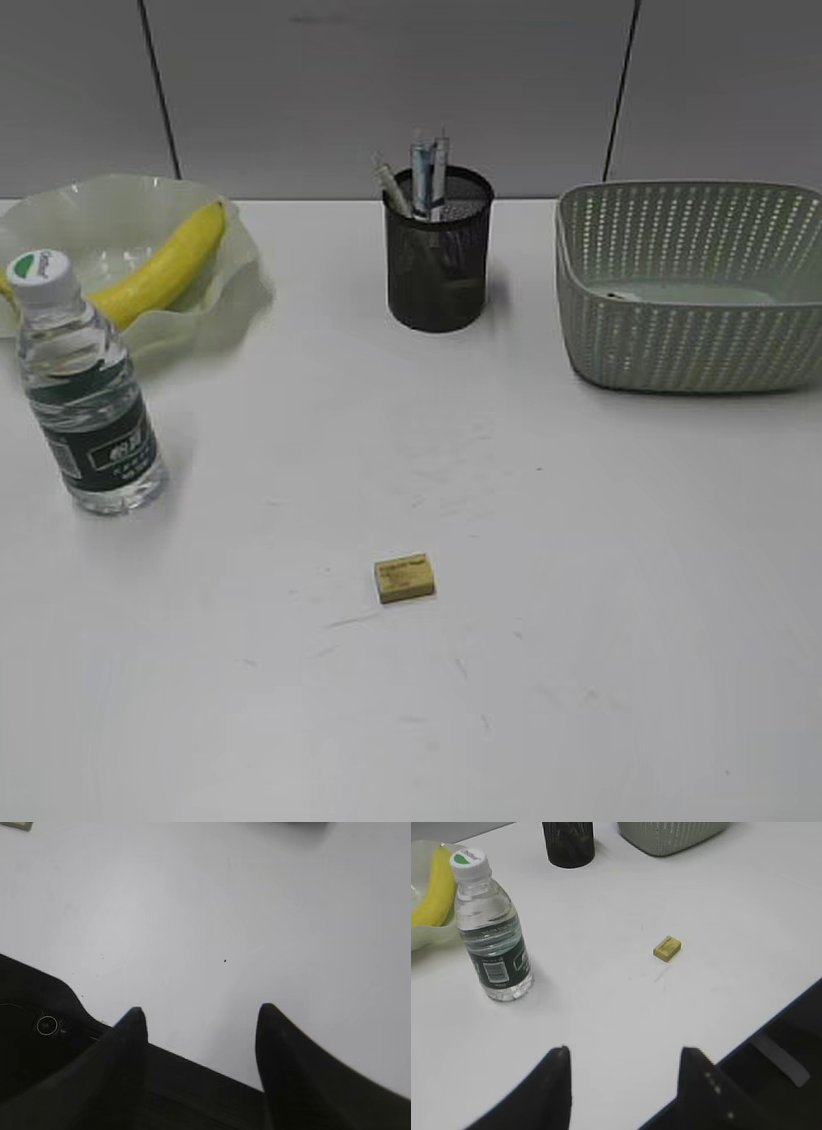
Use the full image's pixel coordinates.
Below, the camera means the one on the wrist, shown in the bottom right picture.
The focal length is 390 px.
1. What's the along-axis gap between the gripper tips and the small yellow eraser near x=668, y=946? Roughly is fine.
14 in
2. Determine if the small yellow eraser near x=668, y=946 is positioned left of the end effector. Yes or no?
No
